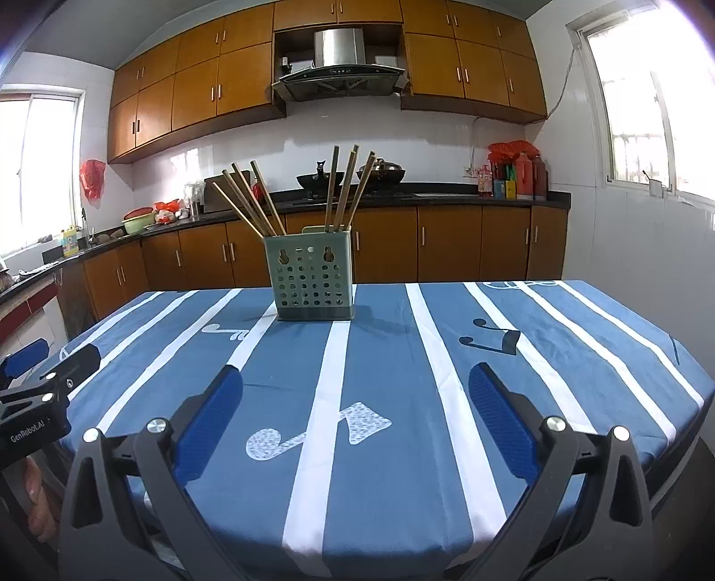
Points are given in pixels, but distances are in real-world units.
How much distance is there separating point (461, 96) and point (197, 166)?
6.935 feet

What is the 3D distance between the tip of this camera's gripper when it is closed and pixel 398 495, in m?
0.12

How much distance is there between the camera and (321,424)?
0.23m

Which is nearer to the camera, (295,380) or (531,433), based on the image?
(531,433)

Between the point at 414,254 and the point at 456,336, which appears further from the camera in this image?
the point at 414,254

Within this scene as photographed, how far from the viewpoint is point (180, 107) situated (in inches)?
53.31

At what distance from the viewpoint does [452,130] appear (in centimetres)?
181.6

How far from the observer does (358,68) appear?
127.5 cm

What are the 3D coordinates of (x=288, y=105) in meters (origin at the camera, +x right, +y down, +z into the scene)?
(-0.527, -1.441, 1.732)

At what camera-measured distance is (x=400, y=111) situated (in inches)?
69.73

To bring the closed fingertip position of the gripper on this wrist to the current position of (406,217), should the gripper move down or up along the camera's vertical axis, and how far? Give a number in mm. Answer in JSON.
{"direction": "up", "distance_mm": 456}

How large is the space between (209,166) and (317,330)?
2.16 metres

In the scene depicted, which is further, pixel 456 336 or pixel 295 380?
pixel 456 336

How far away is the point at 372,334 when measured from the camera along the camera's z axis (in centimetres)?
39.6

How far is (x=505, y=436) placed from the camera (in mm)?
77

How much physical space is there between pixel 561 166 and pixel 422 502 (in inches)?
87.76

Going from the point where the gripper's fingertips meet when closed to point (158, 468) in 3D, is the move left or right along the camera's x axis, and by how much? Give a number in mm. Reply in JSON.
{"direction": "left", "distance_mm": 53}

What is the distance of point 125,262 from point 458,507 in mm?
2044

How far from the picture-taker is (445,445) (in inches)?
7.96

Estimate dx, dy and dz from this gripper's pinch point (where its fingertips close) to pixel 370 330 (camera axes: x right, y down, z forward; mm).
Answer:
(20, 22, 277)

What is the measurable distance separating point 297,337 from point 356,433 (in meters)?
0.20

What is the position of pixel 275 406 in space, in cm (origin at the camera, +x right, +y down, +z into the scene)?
(-8.4, 12.0, 25.9)

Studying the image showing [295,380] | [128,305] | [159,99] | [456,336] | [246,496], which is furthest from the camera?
[159,99]

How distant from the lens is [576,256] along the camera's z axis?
4.800ft

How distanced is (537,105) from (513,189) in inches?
29.94

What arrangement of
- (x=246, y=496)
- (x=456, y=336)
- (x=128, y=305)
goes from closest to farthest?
(x=246, y=496) < (x=456, y=336) < (x=128, y=305)

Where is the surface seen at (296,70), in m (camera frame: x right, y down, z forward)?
(-0.472, -1.745, 1.610)
